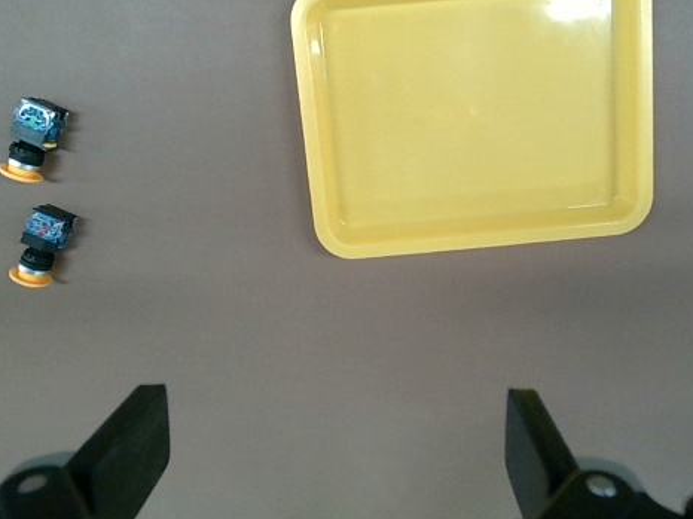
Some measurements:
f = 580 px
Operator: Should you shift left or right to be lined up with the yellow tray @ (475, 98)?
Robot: Right for the yellow tray @ (475, 98).
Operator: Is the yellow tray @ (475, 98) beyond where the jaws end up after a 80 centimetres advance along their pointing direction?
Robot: no
